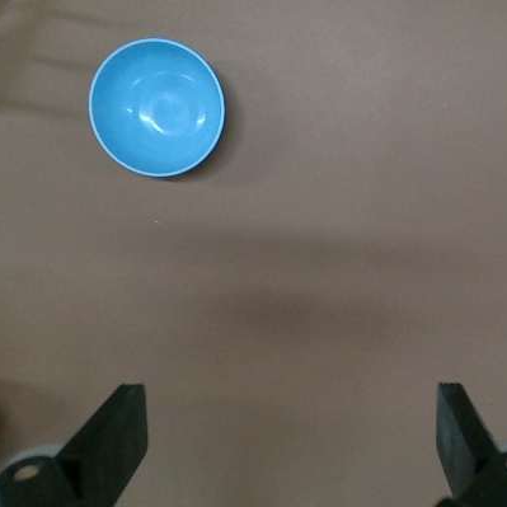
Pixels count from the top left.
1. How far is the blue bowl @ (155, 94) displaced sideways from the gripper fingers? Answer in a sentence.
To line the gripper up with the blue bowl @ (155, 94), it needs to move 16.8cm to the left.
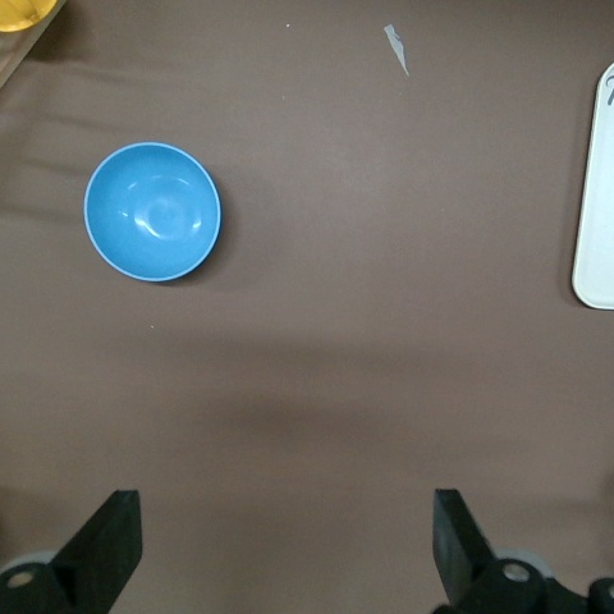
2. How far is the blue bowl @ (152, 198) displaced sideways from the gripper fingers? Answer in a sentence.
To line the gripper up with the blue bowl @ (152, 198), it needs to move 16.5cm to the left.
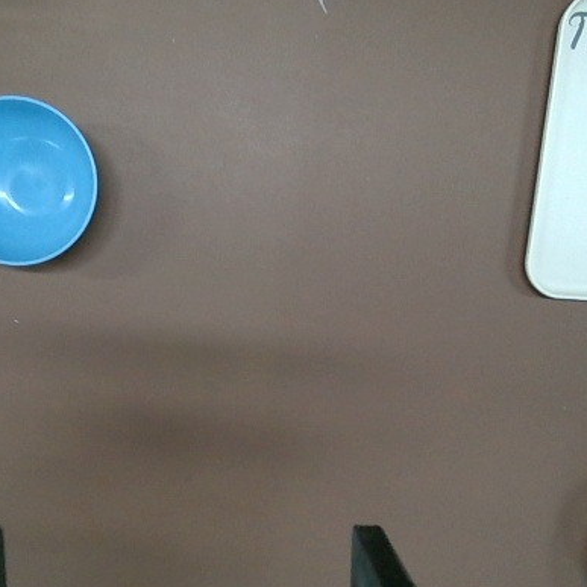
3. How far is the blue bowl @ (15, 173) displaced sideways from the gripper fingers? Answer in a sentence.
To line the gripper up with the blue bowl @ (15, 173), it needs to move 16.4cm to the left.
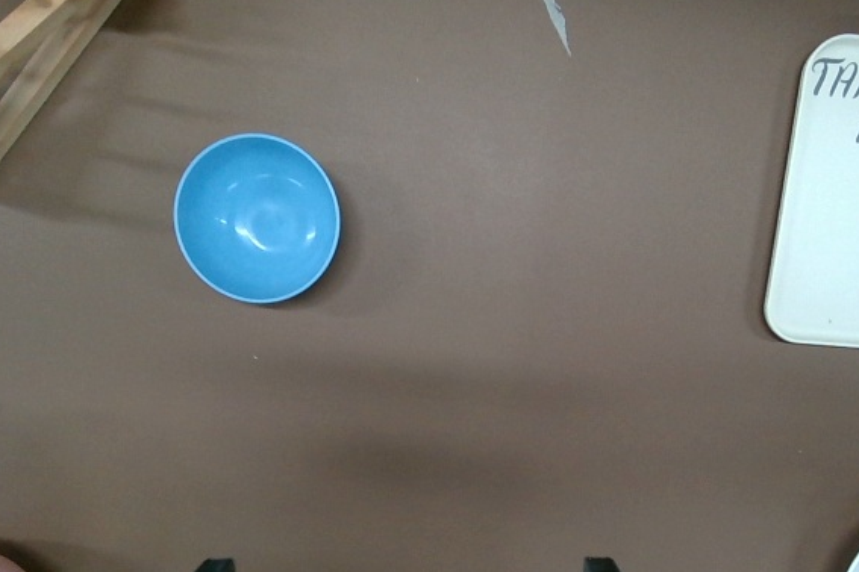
4. How far is the blue bowl @ (256, 206) displaced sideways from the gripper fingers? Answer in a sentence.
To line the gripper up with the blue bowl @ (256, 206), it needs to move 15.6cm to the left.
